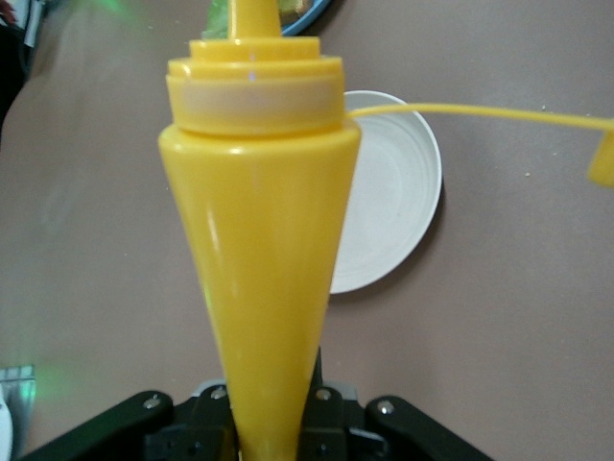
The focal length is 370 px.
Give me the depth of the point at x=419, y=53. The depth is 36.5 cm.
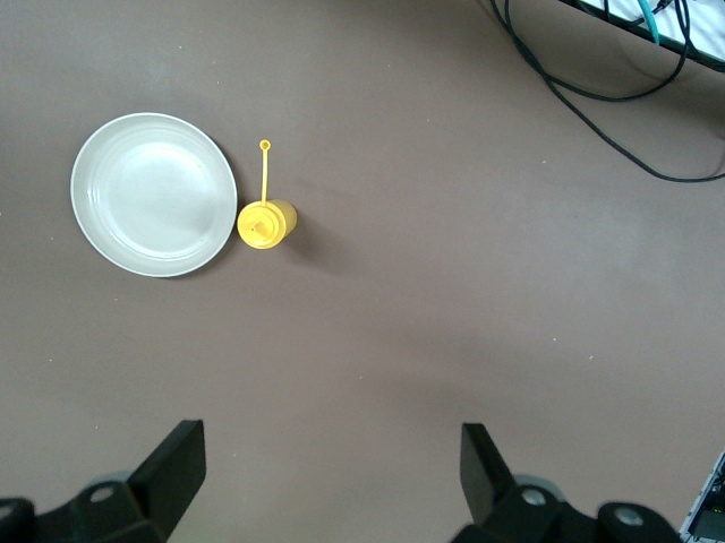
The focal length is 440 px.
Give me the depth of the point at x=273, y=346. The depth is 59.9 cm.
